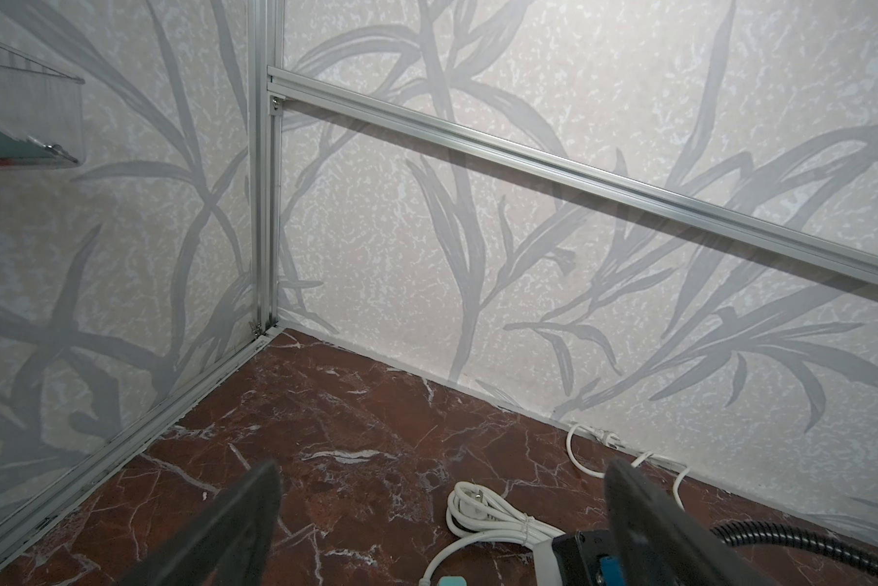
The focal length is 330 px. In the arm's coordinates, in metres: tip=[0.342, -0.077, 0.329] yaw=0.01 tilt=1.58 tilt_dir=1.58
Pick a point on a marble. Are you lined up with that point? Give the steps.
Marble: at (370, 436)
Going straight down, the gripper lands: below the picture
Error right in the picture ~ -0.011 m
Error up in the picture ~ 0.284 m
Picture right, in the arm's axes = (cos(yaw), sin(yaw)) = (cos(0.01), sin(0.01)) = (1.000, 0.010)
Picture up, in the arm's axes = (-sin(yaw), cos(yaw)) = (-0.010, 1.000)
Move = error right * picture right + error up * picture up = -0.011 * (1.000, 0.010) + 0.284 * (-0.010, 1.000) = (-0.014, 0.284) m
New position = tip + move = (0.342, -0.077) + (-0.014, 0.284) = (0.328, 0.207) m
Distance to move = sqrt((-0.014)**2 + 0.284**2) = 0.284 m
Lined up (within 0.02 m)? 0.284 >= 0.02, so no
